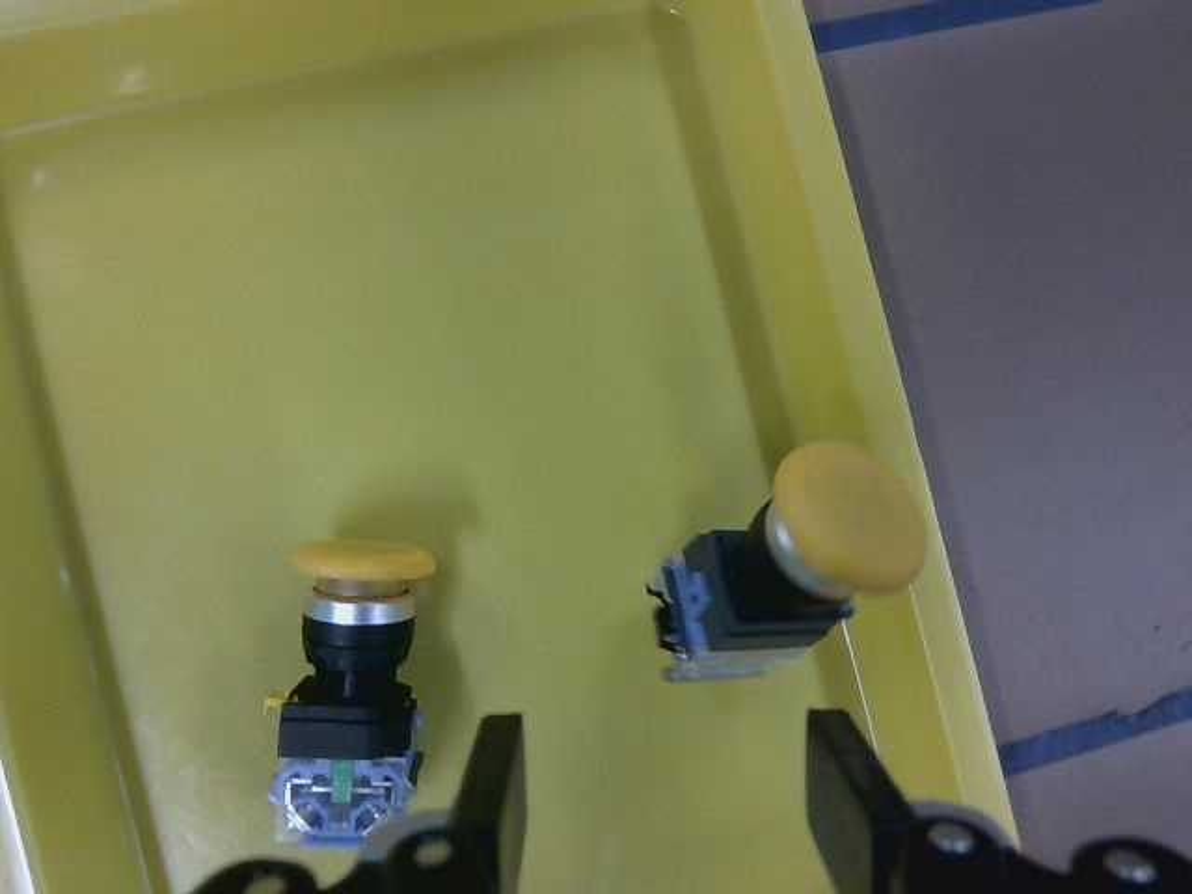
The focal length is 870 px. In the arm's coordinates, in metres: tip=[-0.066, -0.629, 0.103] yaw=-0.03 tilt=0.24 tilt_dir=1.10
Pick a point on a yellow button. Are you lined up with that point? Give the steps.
Yellow button: at (850, 516)
Where the gripper would land: (606, 676)
Error right in the image ≈ 0.049 m
Error up in the image ≈ 0.044 m
Image right, in the arm's axes = (cos(yaw), sin(yaw)) = (cos(-0.03), sin(-0.03)) = (1.000, -0.030)
Image up, in the arm's axes = (-sin(yaw), cos(yaw)) = (0.030, 1.000)
Move = error right × image right + error up × image up = 0.049 × (1.000, -0.030) + 0.044 × (0.030, 1.000) = (0.050, 0.043) m
Goal = tip + move = (-0.066, -0.629) + (0.050, 0.043) = (-0.016, -0.586) m
Distance to move = √(0.050² + 0.043²) = 0.066 m
Lined up (within 0.02 m)? 0.066 ≥ 0.02, so no
